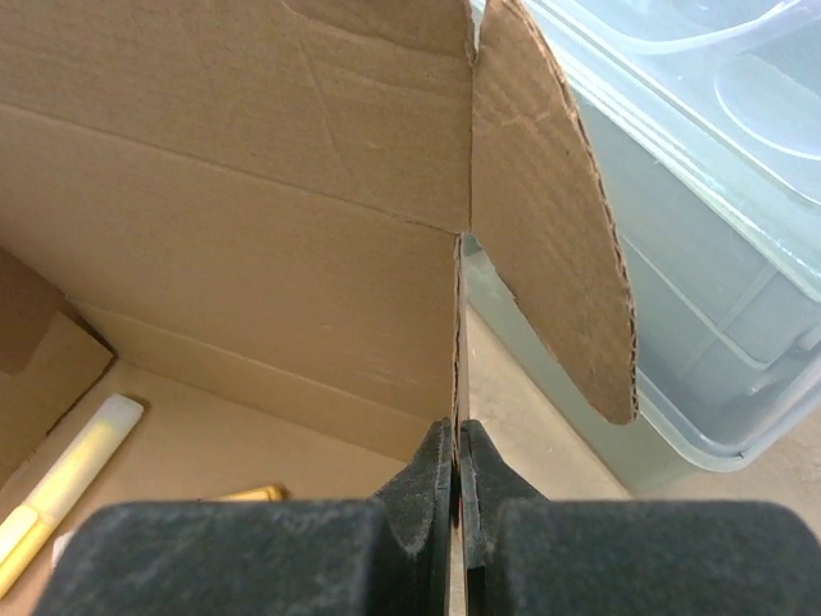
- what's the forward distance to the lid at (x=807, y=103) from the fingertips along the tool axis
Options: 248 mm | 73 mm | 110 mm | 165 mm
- 110 mm
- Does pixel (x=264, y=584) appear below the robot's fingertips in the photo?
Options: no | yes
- yes
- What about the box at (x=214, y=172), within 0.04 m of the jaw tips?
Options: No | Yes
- No
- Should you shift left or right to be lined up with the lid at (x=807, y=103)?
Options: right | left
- right
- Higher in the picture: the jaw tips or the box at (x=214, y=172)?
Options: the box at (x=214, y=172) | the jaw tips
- the box at (x=214, y=172)
